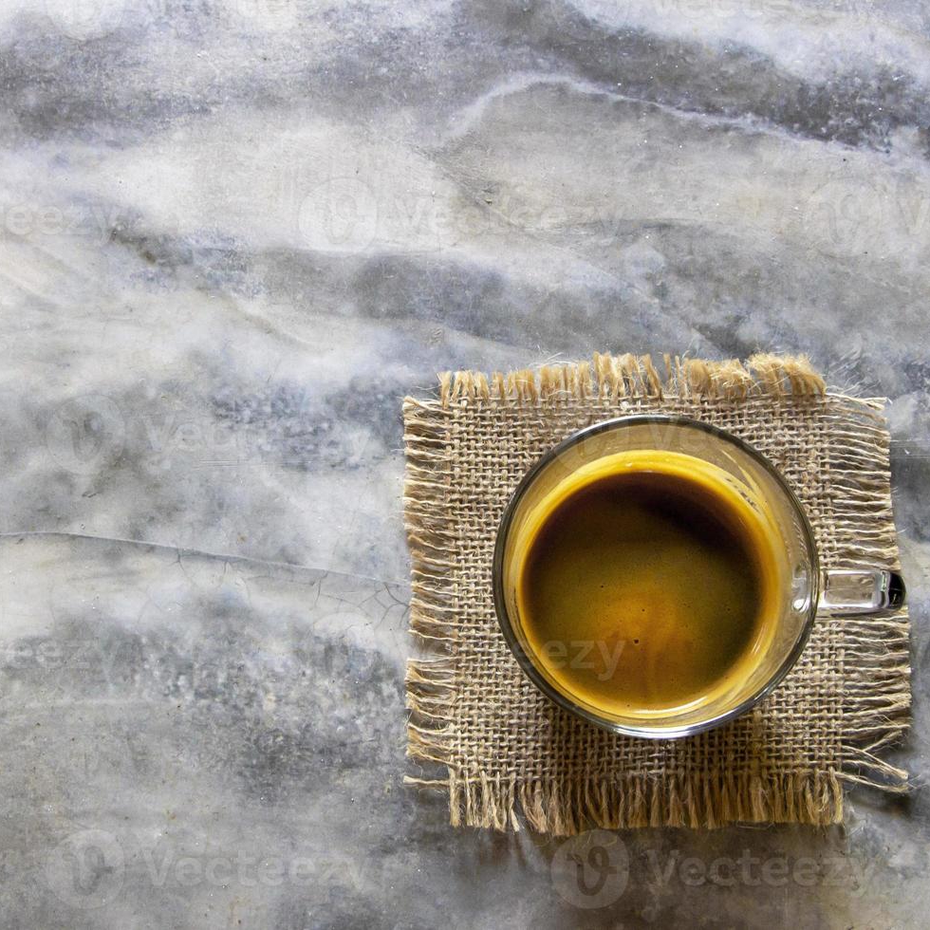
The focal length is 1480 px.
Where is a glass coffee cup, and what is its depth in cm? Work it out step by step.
Pixel: (664, 578)
Endpoints: (497, 558), (900, 602)
Size in the image = √((900 - 497)² + (602 - 558)²) = 405 px
Actual size ≈ 9.9 cm
Depth = focal length · actual size / size in the image = 1480 · 9.9 / 405 = 36.2 cm
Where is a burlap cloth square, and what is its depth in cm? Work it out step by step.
Pixel: (567, 750)
Endpoints: (412, 554), (906, 670)
Size in the image = √((906 - 412)² + (670 - 554)²) = 507 px
Actual size ≈ 13.3 cm
Depth = focal length · actual size / size in the image = 1480 · 13.3 / 507 = 38.8 cm
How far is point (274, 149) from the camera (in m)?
0.400
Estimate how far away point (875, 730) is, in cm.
38.6
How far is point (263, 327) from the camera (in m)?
0.398
